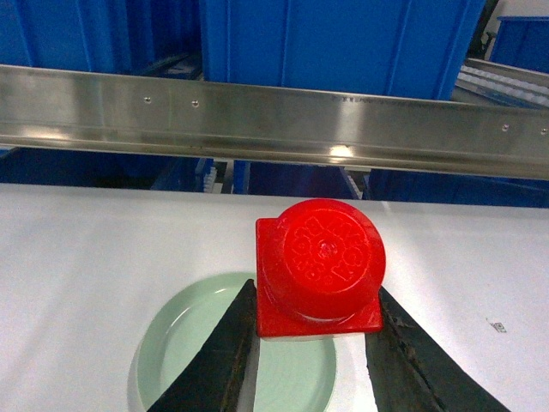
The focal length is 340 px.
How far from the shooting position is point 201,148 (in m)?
0.45

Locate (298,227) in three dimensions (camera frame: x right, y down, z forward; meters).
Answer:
(0.004, 0.004, 0.079)

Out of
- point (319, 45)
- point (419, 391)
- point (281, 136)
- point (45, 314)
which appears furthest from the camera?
point (281, 136)

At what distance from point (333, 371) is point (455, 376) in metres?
0.27

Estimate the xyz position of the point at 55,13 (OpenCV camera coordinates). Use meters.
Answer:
(-0.237, -0.207, 0.360)

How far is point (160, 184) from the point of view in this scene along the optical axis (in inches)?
25.11

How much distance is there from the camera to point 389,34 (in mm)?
388

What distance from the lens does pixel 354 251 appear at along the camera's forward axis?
0.08m

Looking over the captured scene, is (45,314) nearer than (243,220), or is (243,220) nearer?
(45,314)

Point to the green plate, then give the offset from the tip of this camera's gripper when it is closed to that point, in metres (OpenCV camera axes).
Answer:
(184, 342), offset (-0.103, 0.103, 0.228)

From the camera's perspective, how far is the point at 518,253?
488 mm

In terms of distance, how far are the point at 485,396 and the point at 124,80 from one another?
1.413ft

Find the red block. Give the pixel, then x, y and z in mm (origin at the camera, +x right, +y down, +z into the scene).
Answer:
[318,268], at (8, 12, 74)

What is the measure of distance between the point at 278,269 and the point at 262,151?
0.39 metres

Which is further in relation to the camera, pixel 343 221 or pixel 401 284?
pixel 401 284

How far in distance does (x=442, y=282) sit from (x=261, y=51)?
1.167ft

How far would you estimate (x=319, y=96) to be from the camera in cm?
41.1

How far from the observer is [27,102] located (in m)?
0.39

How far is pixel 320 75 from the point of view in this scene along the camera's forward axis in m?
0.41
